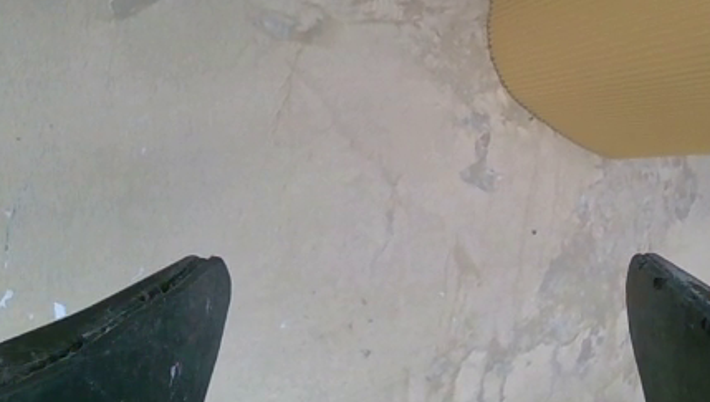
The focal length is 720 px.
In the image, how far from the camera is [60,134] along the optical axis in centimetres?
34.8

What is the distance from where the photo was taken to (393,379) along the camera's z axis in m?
0.439

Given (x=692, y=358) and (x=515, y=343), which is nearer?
(x=692, y=358)

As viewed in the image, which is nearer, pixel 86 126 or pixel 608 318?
pixel 86 126

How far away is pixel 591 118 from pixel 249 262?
0.832 feet

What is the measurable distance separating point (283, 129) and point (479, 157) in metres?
0.150

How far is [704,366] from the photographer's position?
0.321 feet

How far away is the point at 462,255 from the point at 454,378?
0.260ft

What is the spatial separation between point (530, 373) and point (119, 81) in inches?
13.06

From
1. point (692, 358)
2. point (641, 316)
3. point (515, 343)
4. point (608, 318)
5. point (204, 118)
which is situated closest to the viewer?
point (692, 358)

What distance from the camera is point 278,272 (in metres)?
0.403

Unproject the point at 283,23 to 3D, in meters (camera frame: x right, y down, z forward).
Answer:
(-0.039, -0.102, 0.414)

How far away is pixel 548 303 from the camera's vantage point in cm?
52.0

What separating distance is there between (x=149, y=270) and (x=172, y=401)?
24.9 cm

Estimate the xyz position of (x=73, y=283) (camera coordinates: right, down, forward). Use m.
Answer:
(-0.125, 0.037, 0.348)

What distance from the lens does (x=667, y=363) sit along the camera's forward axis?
11.5 cm

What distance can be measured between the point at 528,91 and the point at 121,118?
10.87 inches

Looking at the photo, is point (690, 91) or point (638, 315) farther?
point (690, 91)

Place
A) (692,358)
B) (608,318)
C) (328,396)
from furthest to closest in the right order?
(608,318) → (328,396) → (692,358)

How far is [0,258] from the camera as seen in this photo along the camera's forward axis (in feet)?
1.091

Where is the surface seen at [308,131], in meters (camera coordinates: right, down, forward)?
(-0.025, -0.041, 0.419)

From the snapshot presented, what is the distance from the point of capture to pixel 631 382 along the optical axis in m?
0.570

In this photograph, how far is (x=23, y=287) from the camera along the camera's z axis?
337 millimetres
